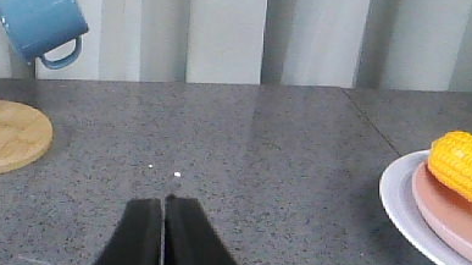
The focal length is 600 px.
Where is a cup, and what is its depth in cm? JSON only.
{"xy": [38, 12], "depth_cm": 51.6}
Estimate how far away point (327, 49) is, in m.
0.76
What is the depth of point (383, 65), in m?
0.80
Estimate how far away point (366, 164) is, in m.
0.60
